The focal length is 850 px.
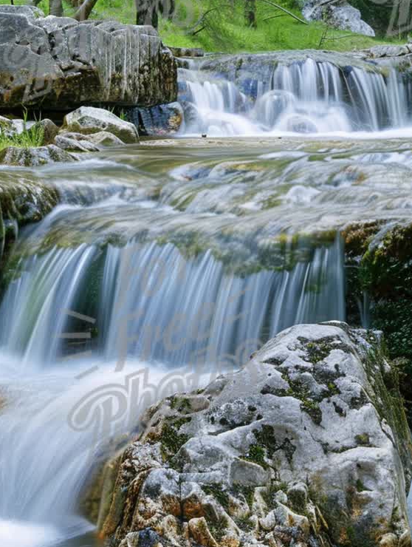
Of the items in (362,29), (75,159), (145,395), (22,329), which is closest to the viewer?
(145,395)

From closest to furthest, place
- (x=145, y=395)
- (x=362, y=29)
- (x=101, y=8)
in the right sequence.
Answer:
1. (x=145, y=395)
2. (x=101, y=8)
3. (x=362, y=29)

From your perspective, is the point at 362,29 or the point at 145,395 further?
the point at 362,29

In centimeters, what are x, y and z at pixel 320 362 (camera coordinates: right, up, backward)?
(45, -35, -337)

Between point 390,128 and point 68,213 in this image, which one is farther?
point 390,128

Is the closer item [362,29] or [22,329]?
[22,329]

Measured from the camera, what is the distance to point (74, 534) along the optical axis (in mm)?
3462

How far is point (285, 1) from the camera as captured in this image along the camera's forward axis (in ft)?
88.1

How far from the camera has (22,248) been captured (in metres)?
5.99

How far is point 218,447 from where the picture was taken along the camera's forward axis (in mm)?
3072

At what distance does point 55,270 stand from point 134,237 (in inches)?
22.7

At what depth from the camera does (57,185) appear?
21.4 ft

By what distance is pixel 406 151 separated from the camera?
23.6ft

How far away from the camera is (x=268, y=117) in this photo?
38.7 ft

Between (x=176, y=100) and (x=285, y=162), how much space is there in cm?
466

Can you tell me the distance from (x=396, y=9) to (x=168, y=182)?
2295 cm

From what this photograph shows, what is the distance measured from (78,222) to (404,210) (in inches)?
94.1

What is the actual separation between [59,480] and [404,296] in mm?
2043

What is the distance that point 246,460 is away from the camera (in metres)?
3.04

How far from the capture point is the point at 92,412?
13.7 ft

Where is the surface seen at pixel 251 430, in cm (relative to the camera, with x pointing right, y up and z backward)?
(17, -58, -313)

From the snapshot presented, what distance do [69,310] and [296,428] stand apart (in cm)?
265

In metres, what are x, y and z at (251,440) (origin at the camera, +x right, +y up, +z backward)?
(0.17, -0.61, -3.10)
